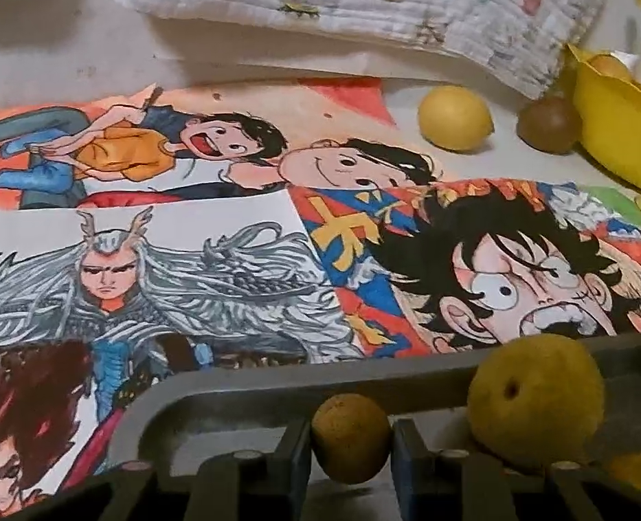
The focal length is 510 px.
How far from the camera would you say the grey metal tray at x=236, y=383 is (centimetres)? around 19.0 cm
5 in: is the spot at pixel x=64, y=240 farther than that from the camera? yes
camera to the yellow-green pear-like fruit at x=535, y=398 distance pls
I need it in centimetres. around 16.0 cm
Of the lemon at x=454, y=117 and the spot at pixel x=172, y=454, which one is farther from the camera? the lemon at x=454, y=117
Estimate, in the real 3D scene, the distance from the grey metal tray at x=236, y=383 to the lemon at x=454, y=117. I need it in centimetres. around 29.9 cm
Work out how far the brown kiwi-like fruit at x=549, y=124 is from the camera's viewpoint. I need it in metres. around 0.447 m
